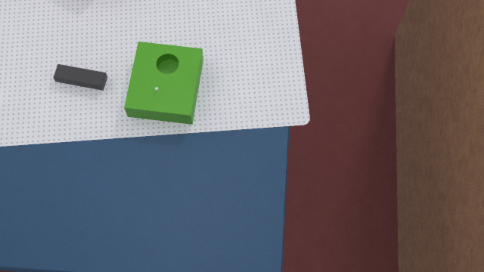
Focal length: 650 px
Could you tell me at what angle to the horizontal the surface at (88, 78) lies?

0 deg

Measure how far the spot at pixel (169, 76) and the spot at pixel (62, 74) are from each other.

17.7 cm

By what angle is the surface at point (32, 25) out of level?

0 deg

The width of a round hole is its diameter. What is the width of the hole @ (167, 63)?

3.6 cm

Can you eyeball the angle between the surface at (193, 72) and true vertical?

89 deg

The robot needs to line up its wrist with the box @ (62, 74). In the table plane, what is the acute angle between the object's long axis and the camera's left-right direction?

11 deg

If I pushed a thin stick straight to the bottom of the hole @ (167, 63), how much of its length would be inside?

1.9 cm

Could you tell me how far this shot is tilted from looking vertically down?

22 deg

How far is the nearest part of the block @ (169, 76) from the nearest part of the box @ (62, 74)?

4.6 cm

